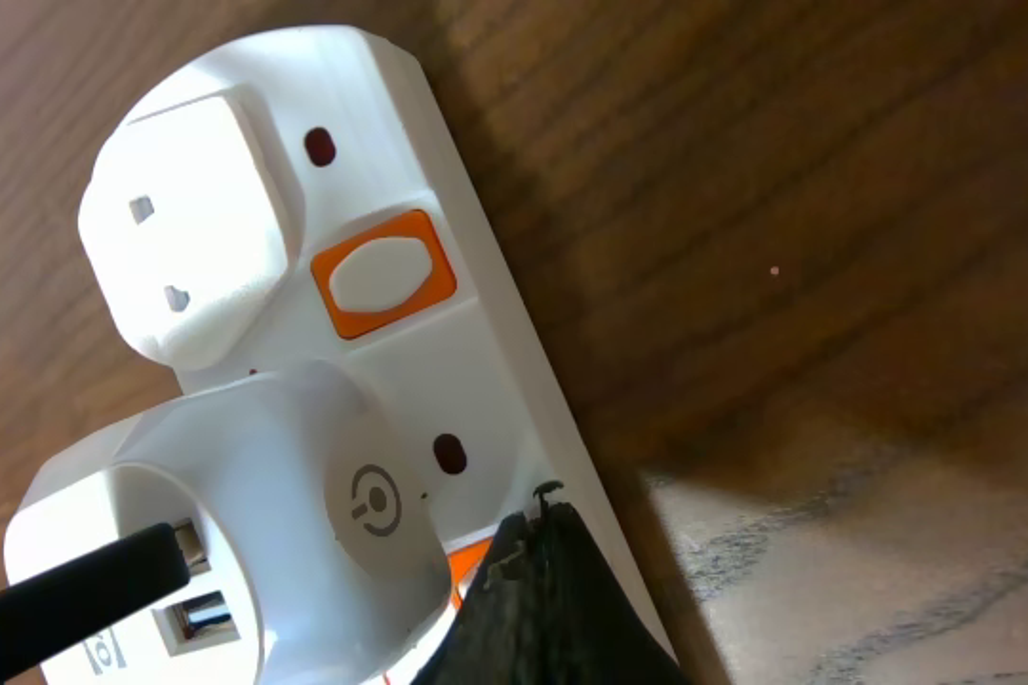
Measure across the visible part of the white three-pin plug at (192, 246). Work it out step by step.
Physical size ≈ 4.4 cm
Edge pixels: (141, 122), (233, 344)
Apparent size = √((233 - 141)² + (344 - 122)²) = 240 px
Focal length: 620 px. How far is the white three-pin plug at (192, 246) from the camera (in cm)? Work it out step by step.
Depth = focal length × physical size / apparent size = 620 × 4.4 / 240 = 11.4 cm
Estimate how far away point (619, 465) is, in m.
0.12
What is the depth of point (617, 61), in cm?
10.6
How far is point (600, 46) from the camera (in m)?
0.11
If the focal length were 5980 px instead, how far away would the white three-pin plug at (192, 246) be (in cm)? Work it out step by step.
Depth = focal length × physical size / apparent size = 5980 × 4.4 / 240 = 109.6 cm
